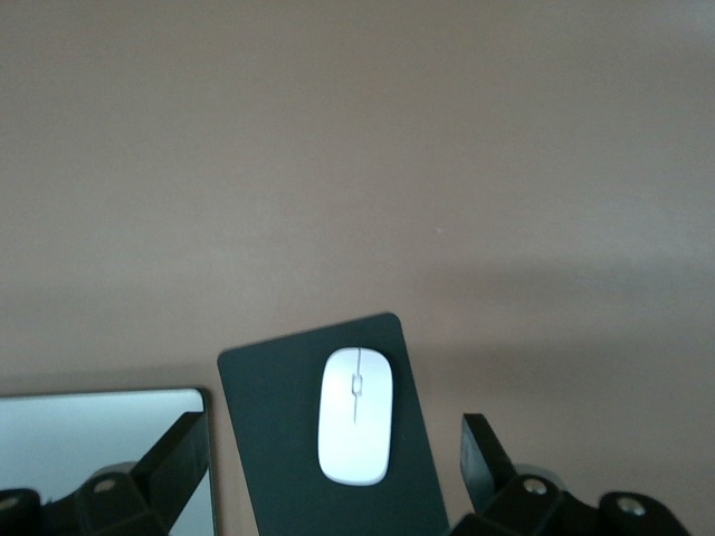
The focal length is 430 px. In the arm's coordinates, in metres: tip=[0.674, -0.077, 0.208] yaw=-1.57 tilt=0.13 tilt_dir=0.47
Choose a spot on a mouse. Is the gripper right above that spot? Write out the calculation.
Mouse: at (355, 390)
Spot straight below the gripper: (363, 355)
Offset right in the image ~ -0.006 m
Offset up in the image ~ -0.028 m
Image right, in the arm's axes = (cos(yaw), sin(yaw)) = (cos(-1.57), sin(-1.57)) = (0.001, -1.000)
Image up, in the arm's axes = (-sin(yaw), cos(yaw)) = (1.000, 0.001)
Move = offset right * image right + offset up * image up = -0.006 * (0.001, -1.000) + (-0.028) * (1.000, 0.001) = (-0.028, 0.006) m
Target = tip + move = (0.674, -0.077) + (-0.028, 0.006) = (0.646, -0.071) m
Distance to move = sqrt((-0.028)**2 + 0.006**2) = 0.029 m
Lined up (within 0.02 m)? 0.029 >= 0.02, so no
